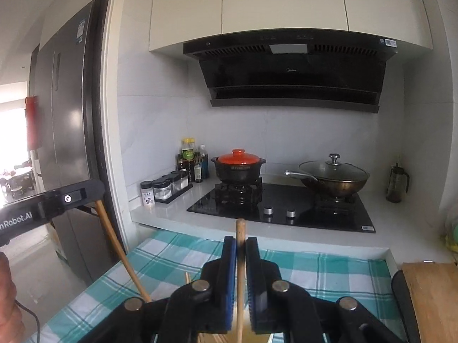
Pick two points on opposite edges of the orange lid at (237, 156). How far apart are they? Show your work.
Physical size ≈ 17.7 cm
Endpoints: (219, 156), (257, 156)
Size in pixels = 257 − 219 = 38 px
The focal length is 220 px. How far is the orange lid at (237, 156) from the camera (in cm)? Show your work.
Depth = focal length × physical size ÷ size in pixels = 220 × 17.7 ÷ 38 = 102.5 cm
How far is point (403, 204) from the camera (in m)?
0.868
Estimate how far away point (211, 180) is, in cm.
128.1
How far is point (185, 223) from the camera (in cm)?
79.5
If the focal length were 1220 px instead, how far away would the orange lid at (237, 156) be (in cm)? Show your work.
Depth = focal length × physical size ÷ size in pixels = 1220 × 17.7 ÷ 38 = 568.3 cm
